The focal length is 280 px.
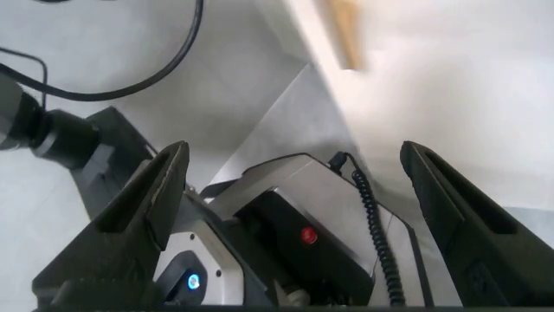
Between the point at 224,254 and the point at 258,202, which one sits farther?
the point at 258,202

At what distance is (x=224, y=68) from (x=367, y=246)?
0.587 metres

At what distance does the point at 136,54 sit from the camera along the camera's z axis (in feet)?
2.066

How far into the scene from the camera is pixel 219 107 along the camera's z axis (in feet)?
2.786

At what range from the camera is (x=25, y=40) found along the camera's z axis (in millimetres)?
507

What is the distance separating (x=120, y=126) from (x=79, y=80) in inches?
8.04

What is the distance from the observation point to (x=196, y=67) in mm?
737

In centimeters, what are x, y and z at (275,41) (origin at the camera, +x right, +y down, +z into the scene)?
(0.2, -34.0, 85.4)

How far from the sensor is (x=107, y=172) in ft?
1.494

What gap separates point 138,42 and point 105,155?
292mm

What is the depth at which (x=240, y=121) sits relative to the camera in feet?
3.075

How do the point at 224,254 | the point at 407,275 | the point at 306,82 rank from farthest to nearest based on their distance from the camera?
1. the point at 306,82
2. the point at 407,275
3. the point at 224,254

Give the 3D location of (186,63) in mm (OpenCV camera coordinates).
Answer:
(-223, -228, 715)

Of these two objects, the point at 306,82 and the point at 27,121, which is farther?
the point at 306,82

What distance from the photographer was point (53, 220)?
0.650 m

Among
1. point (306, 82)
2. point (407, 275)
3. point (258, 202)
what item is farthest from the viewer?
point (306, 82)

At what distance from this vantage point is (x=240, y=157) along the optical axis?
980 mm

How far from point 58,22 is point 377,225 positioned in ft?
2.203

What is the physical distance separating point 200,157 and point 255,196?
1.254 feet

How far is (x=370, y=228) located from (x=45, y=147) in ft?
1.702

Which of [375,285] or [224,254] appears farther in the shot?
[375,285]

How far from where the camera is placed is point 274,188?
0.574 metres

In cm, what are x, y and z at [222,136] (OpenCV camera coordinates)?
(-16.9, -5.8, 92.3)
